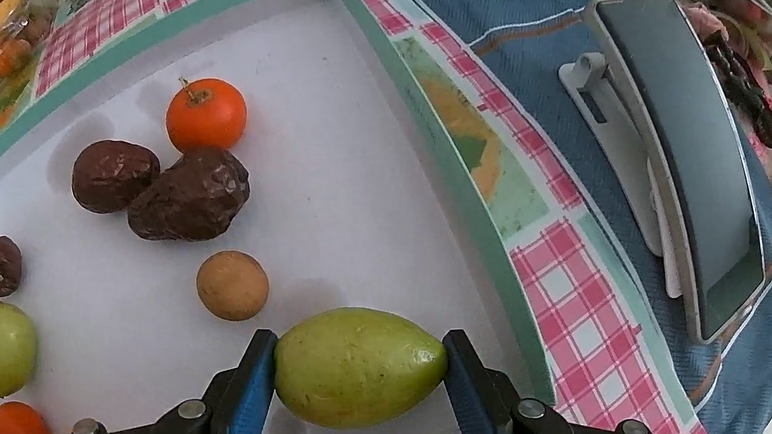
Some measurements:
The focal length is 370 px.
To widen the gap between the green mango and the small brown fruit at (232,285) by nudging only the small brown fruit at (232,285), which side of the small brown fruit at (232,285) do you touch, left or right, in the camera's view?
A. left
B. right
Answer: B.
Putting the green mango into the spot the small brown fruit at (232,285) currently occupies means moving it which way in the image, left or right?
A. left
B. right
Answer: A.
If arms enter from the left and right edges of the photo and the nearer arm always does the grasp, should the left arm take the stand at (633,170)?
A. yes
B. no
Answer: B.
